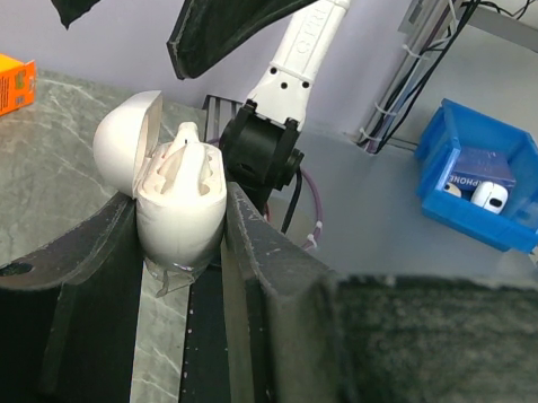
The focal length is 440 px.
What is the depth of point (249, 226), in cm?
10.2
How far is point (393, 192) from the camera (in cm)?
69.1
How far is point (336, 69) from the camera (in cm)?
76.5
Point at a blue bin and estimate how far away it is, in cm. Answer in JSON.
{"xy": [525, 229], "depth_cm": 60.4}
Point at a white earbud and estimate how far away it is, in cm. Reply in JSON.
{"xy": [490, 196], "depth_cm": 68.7}
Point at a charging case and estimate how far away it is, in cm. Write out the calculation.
Location: (174, 180)
Opposite edges: (126, 101), (211, 255)
Size in the image = √((211 - 126)² + (255 - 101)²) = 176 px
Real size ≈ 4.8 cm
Distance from the camera = focal length · real size / size in the image = 440 · 4.8 / 176 = 12.0 cm
